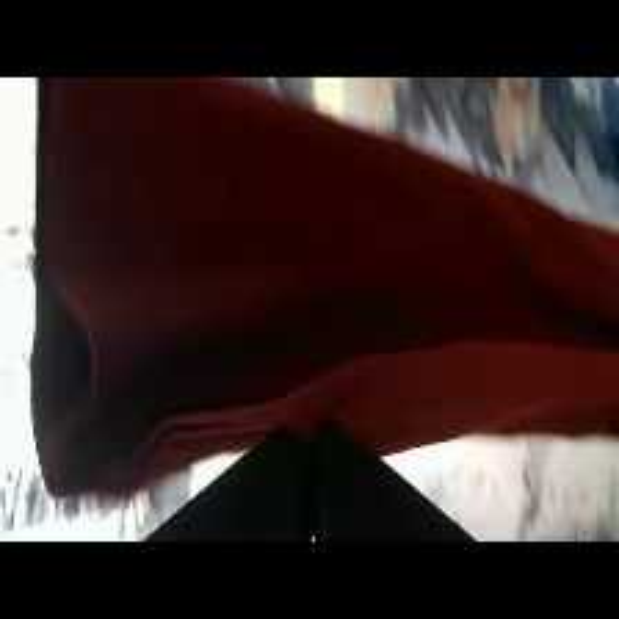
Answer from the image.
**Question:** I'm checking: the surface at (310, 98) further than 17 centimetres from the camera?
**Answer:** Yes

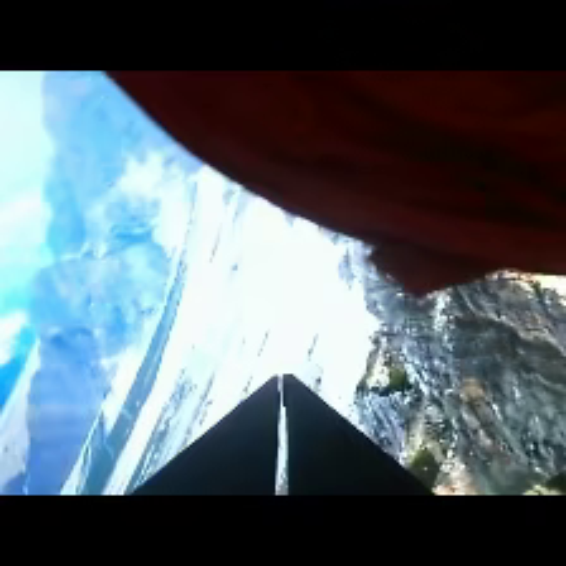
**Question:** I'm checking: the surface at (132, 448) further than 100 centimetres from the camera?
**Answer:** No

